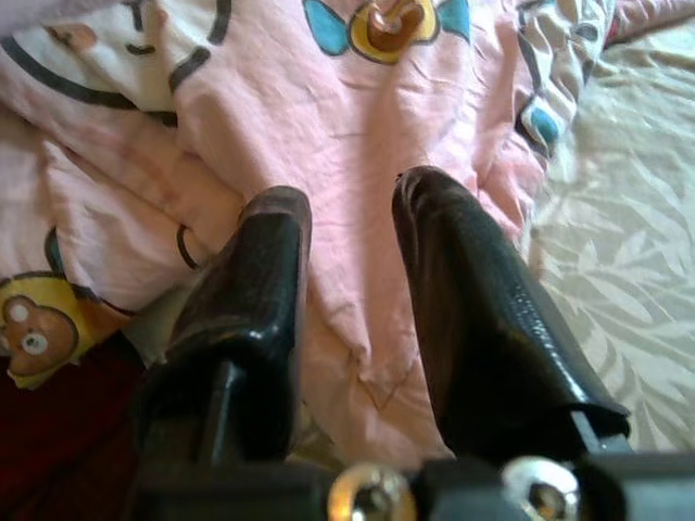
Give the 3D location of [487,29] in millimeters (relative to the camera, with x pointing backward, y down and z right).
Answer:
(-345, -184, 116)

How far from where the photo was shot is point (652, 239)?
307mm

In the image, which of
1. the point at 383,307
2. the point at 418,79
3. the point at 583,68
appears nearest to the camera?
the point at 383,307

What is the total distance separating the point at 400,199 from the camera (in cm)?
10.6

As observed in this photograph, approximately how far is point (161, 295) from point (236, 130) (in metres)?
0.122

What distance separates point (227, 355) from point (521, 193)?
0.283m

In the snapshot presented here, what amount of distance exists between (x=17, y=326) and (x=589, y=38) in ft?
1.582

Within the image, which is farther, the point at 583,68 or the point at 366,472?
the point at 583,68

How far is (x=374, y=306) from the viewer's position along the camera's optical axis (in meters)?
0.245

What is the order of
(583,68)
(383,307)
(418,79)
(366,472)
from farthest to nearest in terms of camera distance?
(583,68)
(418,79)
(383,307)
(366,472)

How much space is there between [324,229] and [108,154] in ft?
0.495

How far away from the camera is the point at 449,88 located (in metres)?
0.301

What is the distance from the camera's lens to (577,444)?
0.066 m

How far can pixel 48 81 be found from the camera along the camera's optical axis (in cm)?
27.1

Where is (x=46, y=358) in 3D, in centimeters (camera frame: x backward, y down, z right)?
(-26.7, 6.3, -18.4)

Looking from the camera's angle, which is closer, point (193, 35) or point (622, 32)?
point (193, 35)

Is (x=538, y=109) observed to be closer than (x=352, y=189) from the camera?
No

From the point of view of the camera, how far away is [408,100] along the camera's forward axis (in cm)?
28.7

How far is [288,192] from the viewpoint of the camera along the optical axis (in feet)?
0.362

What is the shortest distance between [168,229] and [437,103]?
19.6 centimetres

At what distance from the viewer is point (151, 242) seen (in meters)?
0.275

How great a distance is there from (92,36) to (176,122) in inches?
2.98

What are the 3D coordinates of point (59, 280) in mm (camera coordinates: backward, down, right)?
(-263, 14, -173)
